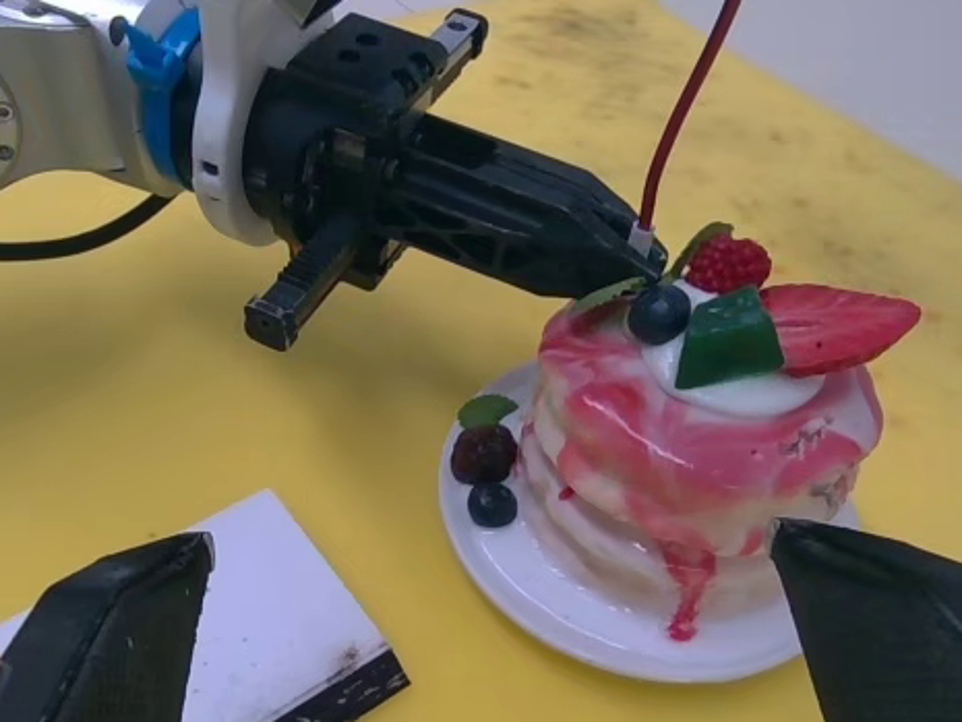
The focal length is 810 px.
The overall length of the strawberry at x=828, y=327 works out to 0.031 meters.
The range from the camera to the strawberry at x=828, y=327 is 0.182 meters.
